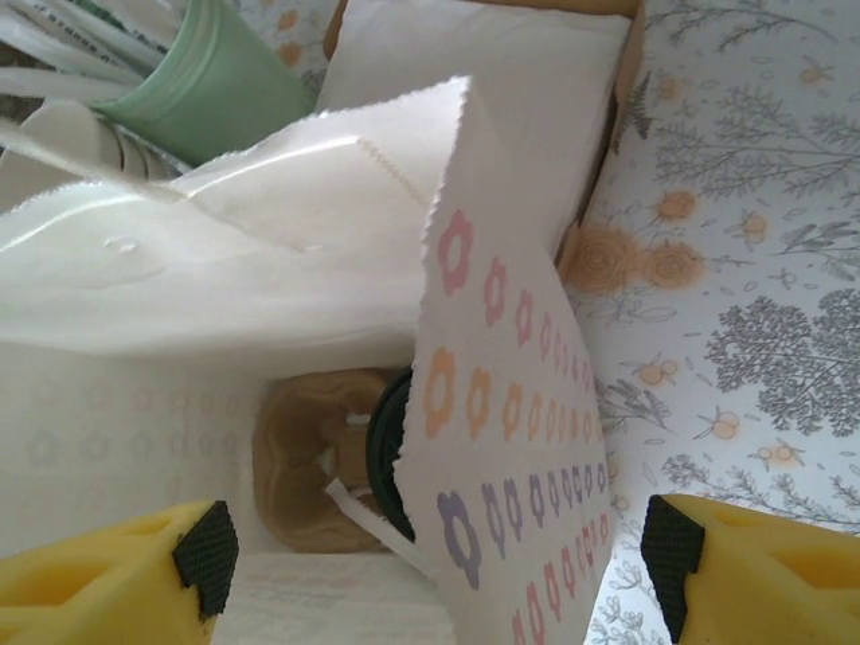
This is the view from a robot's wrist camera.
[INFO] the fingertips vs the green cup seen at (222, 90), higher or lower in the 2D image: Lower.
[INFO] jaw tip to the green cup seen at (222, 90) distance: 310 mm.
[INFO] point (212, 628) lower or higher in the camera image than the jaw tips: Lower.
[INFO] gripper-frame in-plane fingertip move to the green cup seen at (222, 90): 127 mm left and 65 mm up.
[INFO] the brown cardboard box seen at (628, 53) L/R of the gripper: Right.
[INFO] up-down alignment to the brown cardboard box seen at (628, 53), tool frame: 86 mm up.
